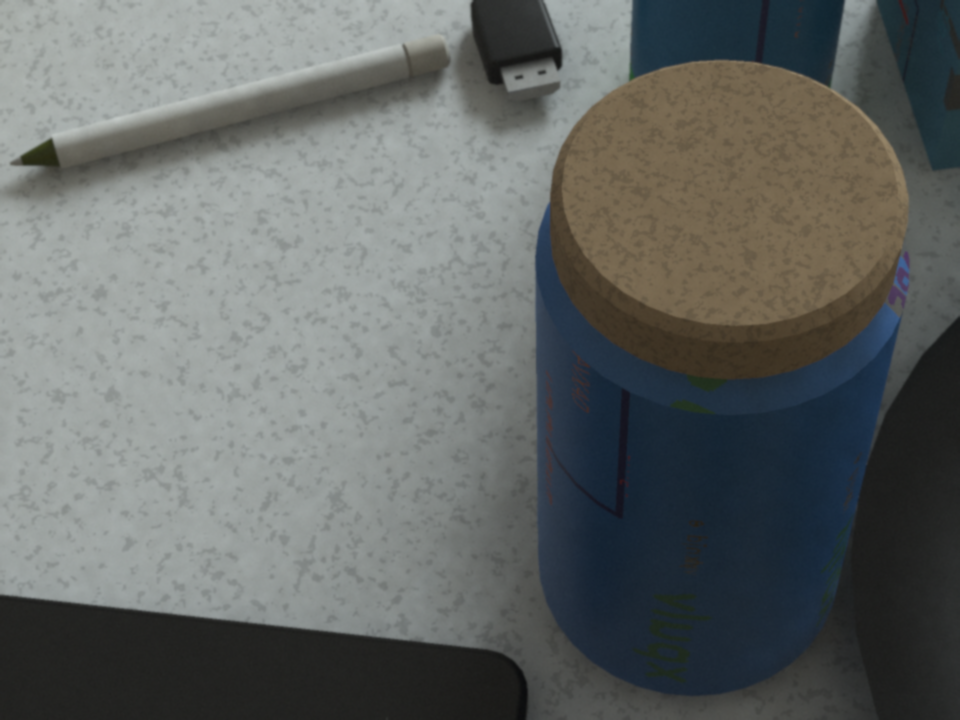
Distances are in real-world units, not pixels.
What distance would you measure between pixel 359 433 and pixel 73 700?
93 millimetres

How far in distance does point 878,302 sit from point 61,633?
203 millimetres

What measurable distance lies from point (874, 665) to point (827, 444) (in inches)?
3.31

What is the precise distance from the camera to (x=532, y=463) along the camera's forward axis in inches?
19.60

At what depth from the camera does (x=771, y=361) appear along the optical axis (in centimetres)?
35.6

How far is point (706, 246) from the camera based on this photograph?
0.36m

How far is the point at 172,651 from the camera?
0.46 m

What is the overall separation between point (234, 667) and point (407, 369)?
90mm

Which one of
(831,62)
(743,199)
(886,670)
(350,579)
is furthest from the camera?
(831,62)

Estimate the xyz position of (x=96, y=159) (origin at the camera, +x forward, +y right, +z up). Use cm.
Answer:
(54.9, -9.9, 5.2)

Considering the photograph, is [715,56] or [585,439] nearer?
[585,439]

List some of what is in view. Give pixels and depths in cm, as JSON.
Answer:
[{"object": "jar", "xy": [710, 367], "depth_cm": 35.7}]

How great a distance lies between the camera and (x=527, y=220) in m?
0.54

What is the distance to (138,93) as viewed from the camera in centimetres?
56.4

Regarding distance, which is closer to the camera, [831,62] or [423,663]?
[423,663]

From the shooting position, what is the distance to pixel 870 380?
376 mm

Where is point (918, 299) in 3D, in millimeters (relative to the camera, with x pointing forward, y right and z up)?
(521, 107, 15)

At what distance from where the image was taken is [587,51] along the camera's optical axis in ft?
1.86
